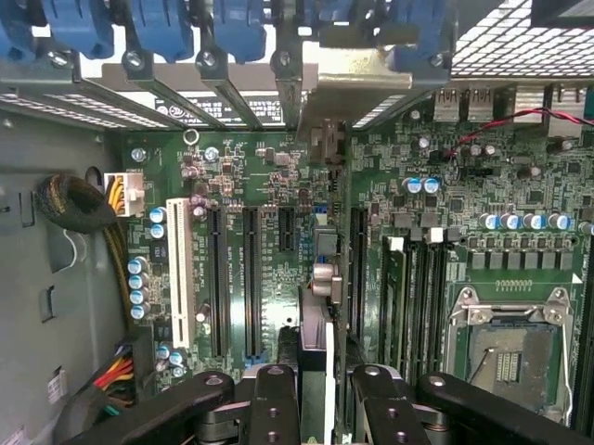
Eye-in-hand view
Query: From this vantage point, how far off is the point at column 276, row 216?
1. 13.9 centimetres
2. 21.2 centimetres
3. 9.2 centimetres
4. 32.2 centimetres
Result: 2
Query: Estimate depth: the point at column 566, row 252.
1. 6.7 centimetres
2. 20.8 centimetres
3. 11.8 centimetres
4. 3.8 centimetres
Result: 2
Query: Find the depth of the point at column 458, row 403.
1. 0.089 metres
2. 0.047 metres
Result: 1
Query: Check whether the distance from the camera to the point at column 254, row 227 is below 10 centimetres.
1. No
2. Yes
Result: 1
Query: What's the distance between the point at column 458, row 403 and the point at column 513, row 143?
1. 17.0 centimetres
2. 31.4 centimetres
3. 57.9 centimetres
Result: 1
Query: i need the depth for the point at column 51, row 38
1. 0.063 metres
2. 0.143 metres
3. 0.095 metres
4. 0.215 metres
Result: 3
